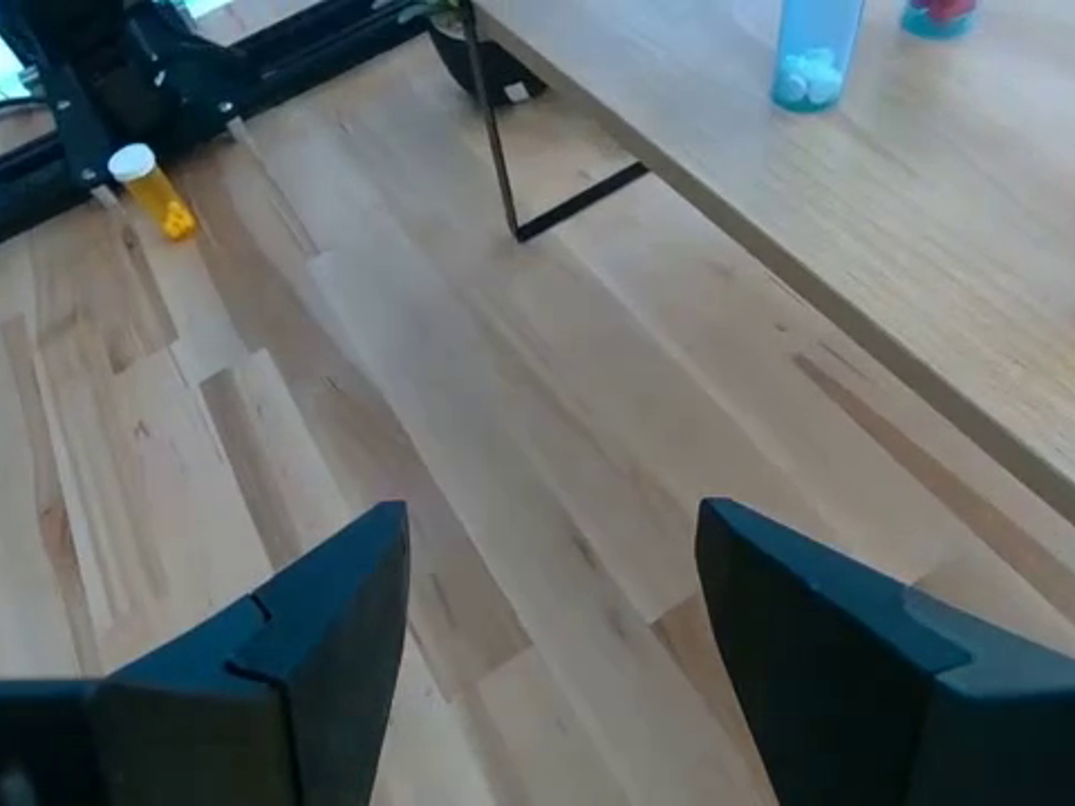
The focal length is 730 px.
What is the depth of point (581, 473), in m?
0.343
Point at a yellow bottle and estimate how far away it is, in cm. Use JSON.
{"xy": [135, 169], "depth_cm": 43.8}
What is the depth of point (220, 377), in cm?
41.3
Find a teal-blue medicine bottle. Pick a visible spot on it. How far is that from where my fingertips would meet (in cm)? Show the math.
Where the fingertips would meet: at (566, 527), depth ≈ 10.9 cm
Teal-blue medicine bottle: at (823, 77), depth ≈ 23.0 cm
Ahead = object depth - fingertip depth = 23.0 - 10.9 = 12.1 cm
Right of the fingertips ≈ 9.4 cm
Down from the fingertips ≈ -12.3 cm
Distance = sqrt(ahead^2 + right^2 + down^2) = sqrt(12.1^2 + 9.4^2 + (-12.3)^2) = 19.6 cm
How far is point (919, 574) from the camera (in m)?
0.293
